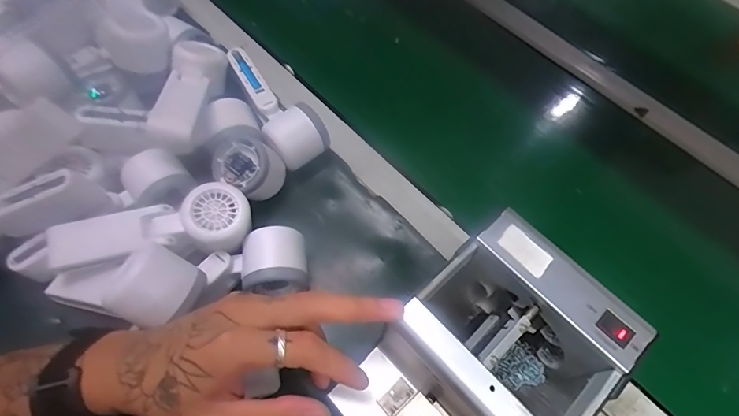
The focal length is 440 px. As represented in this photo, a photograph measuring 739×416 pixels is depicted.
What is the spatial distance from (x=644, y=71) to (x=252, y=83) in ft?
2.475

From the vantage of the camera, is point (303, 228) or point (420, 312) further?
point (303, 228)

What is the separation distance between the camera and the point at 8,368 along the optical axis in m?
0.295

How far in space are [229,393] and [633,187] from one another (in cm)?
162.4

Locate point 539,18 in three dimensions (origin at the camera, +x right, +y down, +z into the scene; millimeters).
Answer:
(299, -333, 774)

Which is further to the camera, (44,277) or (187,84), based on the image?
(187,84)

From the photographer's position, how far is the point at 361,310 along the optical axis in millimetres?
270

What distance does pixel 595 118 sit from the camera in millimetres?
1428

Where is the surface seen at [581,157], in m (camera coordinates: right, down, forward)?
(0.732, -0.173, 1.522)

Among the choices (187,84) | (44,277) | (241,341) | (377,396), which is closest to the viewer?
(241,341)

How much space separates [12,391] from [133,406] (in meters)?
0.085

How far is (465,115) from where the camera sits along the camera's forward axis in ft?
3.390

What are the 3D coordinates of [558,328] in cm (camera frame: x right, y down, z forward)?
(13.2, 8.3, 30.5)

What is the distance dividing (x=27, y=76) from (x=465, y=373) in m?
0.506

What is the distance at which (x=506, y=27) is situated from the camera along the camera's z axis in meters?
0.859

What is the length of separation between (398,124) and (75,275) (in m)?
0.751

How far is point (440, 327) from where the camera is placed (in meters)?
0.273

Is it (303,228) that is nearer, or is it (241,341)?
(241,341)

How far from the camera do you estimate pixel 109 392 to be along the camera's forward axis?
0.890 feet

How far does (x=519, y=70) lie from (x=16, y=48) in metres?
0.887

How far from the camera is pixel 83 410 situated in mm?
281

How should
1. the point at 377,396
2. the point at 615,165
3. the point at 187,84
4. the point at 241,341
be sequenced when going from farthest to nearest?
the point at 615,165 > the point at 187,84 > the point at 377,396 > the point at 241,341

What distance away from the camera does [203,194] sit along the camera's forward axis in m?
0.381
